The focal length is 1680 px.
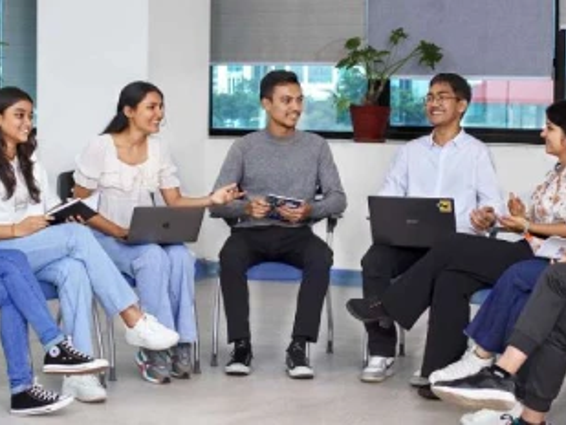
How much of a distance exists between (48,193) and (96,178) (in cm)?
39

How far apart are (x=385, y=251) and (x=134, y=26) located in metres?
2.26

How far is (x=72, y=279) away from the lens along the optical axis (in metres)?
6.03

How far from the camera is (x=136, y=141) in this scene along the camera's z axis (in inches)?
265

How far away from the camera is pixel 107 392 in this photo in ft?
20.4

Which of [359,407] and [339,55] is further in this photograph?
[339,55]

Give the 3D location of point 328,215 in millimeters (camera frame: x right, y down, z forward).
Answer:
(186, 11, 6867)

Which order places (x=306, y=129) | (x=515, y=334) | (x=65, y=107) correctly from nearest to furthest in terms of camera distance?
(x=515, y=334), (x=65, y=107), (x=306, y=129)

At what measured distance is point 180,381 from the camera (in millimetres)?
6438

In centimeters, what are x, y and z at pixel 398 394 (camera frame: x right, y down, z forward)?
(43, 68, 629)

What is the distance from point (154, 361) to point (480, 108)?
3.53 meters

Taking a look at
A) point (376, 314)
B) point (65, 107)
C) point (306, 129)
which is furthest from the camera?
point (306, 129)

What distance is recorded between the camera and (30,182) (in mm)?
6179

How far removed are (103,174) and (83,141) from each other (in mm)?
1528

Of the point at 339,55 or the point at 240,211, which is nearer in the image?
the point at 240,211

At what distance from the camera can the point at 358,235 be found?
9356 millimetres

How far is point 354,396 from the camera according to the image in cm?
624

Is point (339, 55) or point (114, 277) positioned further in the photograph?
point (339, 55)

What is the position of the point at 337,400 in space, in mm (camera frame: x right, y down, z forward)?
(200, 685, 6164)

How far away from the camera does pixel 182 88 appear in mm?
8938

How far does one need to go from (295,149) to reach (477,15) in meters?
2.49

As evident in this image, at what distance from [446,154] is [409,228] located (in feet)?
1.53

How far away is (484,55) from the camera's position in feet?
29.8
